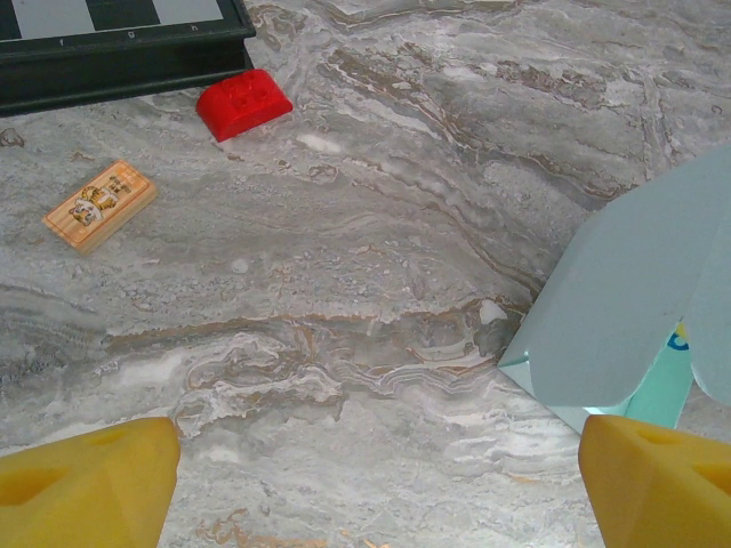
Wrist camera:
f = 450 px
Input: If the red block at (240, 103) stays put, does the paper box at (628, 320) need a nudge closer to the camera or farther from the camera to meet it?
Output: Farther.
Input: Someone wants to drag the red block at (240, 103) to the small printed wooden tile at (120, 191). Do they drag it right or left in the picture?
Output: Left.
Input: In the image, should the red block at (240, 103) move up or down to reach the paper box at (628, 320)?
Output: Down.
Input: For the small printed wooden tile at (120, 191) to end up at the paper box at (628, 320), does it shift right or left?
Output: Right.
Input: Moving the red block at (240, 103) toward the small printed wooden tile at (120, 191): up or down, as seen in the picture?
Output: Down.
